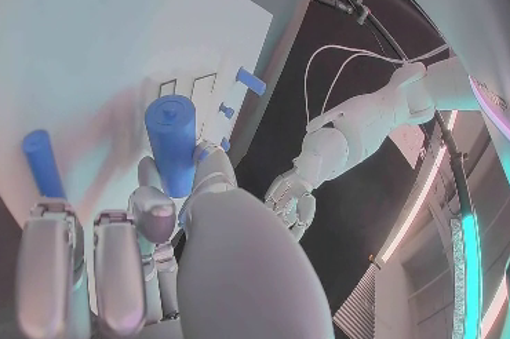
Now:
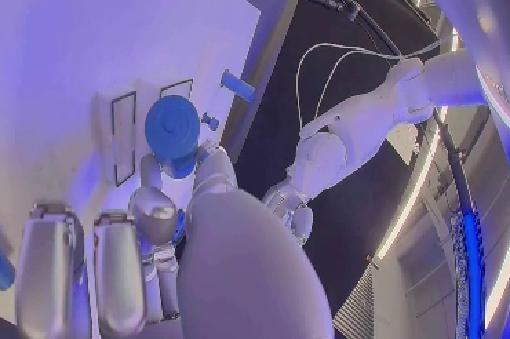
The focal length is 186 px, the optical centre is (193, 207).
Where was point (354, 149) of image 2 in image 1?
[356, 145]
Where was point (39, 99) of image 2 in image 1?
[112, 76]
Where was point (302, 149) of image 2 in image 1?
[308, 142]
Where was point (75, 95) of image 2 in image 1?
[135, 78]
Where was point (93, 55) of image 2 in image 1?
[150, 50]
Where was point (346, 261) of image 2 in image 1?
[348, 257]
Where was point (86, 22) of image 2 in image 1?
[148, 26]
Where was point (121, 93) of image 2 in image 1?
[167, 80]
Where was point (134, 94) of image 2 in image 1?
[176, 82]
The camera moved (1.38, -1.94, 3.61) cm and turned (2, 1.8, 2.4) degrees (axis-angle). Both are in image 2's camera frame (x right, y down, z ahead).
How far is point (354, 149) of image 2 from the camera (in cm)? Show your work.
Same point in image 1: (356, 145)
Lens distortion: too large to triangulate
Depth ≈ 26.8 cm
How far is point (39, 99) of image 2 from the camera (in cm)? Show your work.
Same point in image 1: (112, 76)
Lens distortion: too large to triangulate
Depth ≈ 6.0 cm
